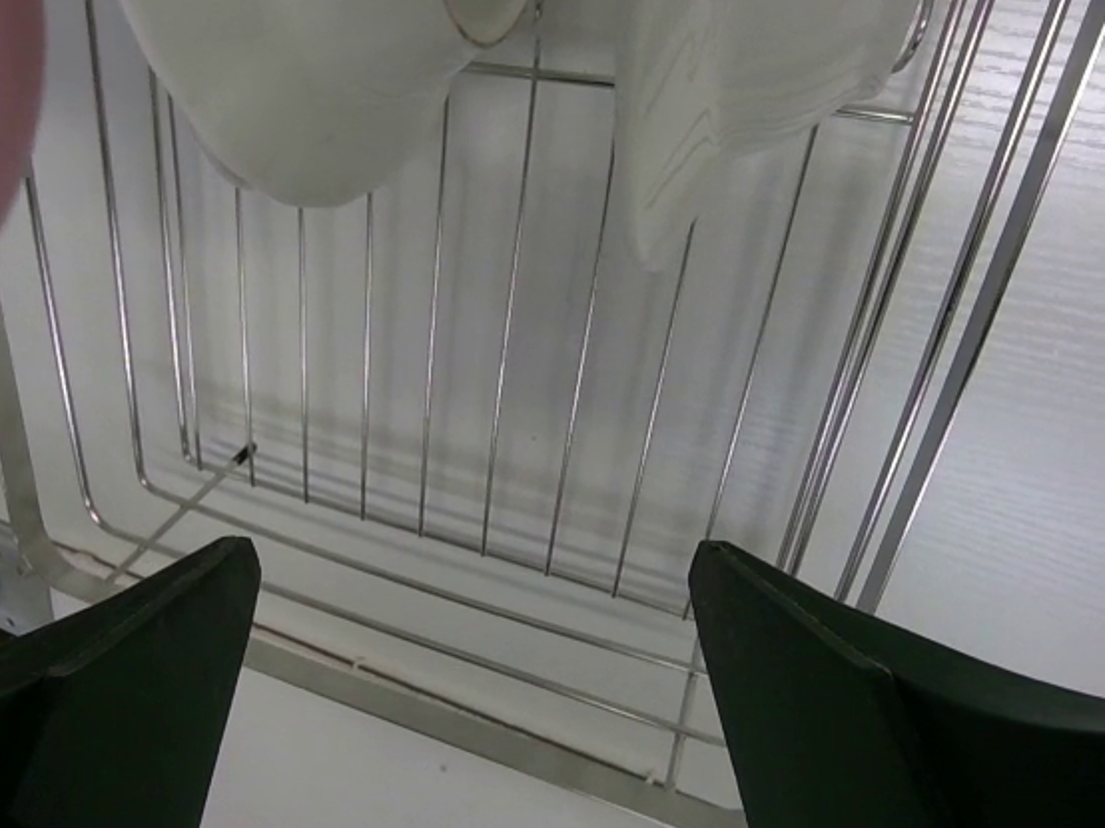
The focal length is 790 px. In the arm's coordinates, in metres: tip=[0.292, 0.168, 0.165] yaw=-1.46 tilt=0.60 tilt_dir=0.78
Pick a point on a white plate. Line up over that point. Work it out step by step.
White plate: pixel (742, 48)
Where the gripper would land: (652, 335)
Gap right in the picture: about 0.037 m
Gap up in the picture: about 0.087 m
Picture right, in the arm's axes = (cos(yaw), sin(yaw)) = (cos(-1.46), sin(-1.46)) = (0.111, -0.994)
Picture up, in the arm's axes = (-sin(yaw), cos(yaw)) = (0.994, 0.111)
Move = gap right * picture right + gap up * picture up = 0.037 * (0.111, -0.994) + 0.087 * (0.994, 0.111) = (0.091, -0.027) m
Goal = tip + move = (0.292, 0.168) + (0.091, -0.027) = (0.383, 0.141) m
Length of the move = sqrt(0.091^2 + (-0.027)^2) = 0.095 m
Lined up before moving (within 0.02 m)? 0.095 >= 0.02, so no
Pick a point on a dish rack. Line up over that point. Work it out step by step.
Dish rack: pixel (477, 437)
Where the gripper would land: (652, 335)
Gap right in the picture: about -0.072 m
Gap up in the picture: about -0.052 m
Picture right, in the arm's axes = (cos(yaw), sin(yaw)) = (cos(-1.46), sin(-1.46)) = (0.111, -0.994)
Picture up, in the arm's axes = (-sin(yaw), cos(yaw)) = (0.994, 0.111)
Move = gap right * picture right + gap up * picture up = -0.072 * (0.111, -0.994) + (-0.052) * (0.994, 0.111) = (-0.060, 0.066) m
Goal = tip + move = (0.292, 0.168) + (-0.060, 0.066) = (0.232, 0.234) m
Length of the move = sqrt((-0.060)^2 + 0.066^2) = 0.089 m
Lined up before moving (within 0.02 m)? 0.089 >= 0.02, so no
